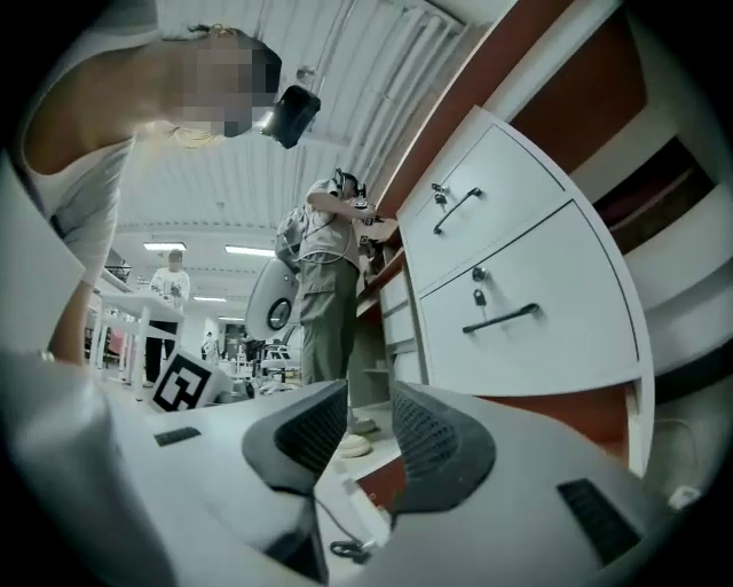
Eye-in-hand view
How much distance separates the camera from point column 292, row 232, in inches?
Approximately 32.5 inches

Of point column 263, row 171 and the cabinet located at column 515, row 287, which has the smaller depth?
The cabinet located at column 515, row 287

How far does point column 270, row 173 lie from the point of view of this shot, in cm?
Approximately 205.6 centimetres

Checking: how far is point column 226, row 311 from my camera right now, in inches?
Approximately 162.2 inches

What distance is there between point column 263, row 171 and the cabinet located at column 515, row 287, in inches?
Approximately 120.3 inches

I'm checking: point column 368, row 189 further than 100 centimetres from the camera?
Yes

